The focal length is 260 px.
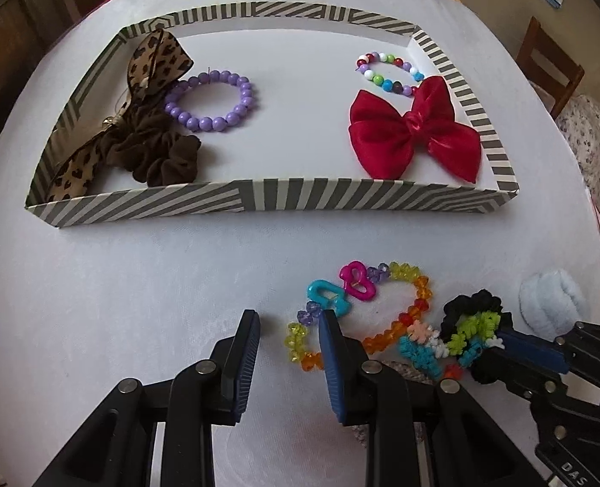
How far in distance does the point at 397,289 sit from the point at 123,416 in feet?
0.46

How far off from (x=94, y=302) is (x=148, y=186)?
77 millimetres

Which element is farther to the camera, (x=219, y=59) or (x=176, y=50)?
(x=219, y=59)

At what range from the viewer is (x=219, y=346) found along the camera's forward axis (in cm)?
9.2

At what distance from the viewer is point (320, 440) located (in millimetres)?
110

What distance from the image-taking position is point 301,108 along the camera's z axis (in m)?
0.17

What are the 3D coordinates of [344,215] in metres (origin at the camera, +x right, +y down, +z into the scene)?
(0.025, -0.016, 0.148)

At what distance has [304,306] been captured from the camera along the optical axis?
131 millimetres

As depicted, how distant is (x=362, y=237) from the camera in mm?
146

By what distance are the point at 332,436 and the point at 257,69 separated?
0.865ft

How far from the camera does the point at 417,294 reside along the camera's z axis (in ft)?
0.45

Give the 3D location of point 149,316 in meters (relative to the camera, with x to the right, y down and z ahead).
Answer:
(-0.080, 0.039, 0.120)

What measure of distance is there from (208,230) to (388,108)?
5.46 inches

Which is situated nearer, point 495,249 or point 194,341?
point 194,341

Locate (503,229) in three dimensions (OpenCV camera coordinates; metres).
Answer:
(0.164, -0.012, 0.164)

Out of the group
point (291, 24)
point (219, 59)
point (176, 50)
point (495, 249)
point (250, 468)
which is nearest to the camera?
point (250, 468)

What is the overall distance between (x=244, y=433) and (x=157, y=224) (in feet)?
0.41

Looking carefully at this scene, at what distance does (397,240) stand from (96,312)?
0.18 meters

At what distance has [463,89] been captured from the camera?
0.17 m

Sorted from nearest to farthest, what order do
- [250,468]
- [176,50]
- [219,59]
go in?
1. [250,468]
2. [176,50]
3. [219,59]

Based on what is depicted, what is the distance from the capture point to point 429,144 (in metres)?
0.16

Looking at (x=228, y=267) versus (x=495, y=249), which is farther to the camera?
(x=495, y=249)

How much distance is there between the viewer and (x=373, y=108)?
0.15 metres
